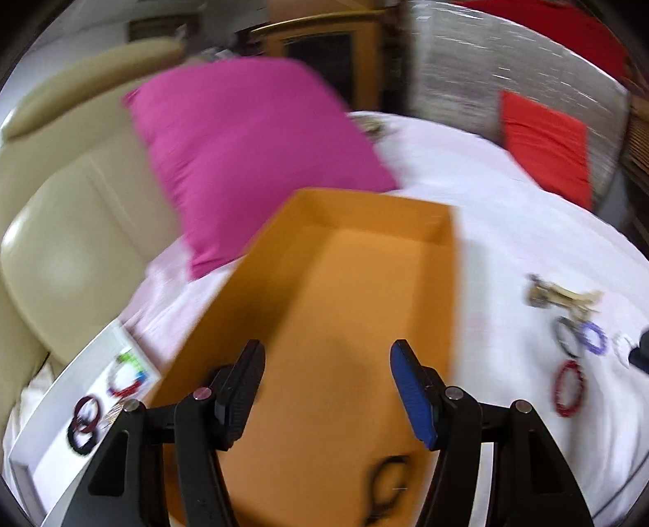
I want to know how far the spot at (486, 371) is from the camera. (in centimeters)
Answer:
Around 18.1 cm.
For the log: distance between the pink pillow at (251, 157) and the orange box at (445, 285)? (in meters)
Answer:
approx 0.267 m
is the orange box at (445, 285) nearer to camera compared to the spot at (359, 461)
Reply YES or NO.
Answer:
NO.
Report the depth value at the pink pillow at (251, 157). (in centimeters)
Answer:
The pink pillow at (251, 157) sits about 29.2 cm away.
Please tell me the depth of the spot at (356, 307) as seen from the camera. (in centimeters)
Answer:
Around 24.7 cm.
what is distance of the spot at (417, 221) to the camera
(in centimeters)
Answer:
Roughly 29.8 cm from the viewpoint.
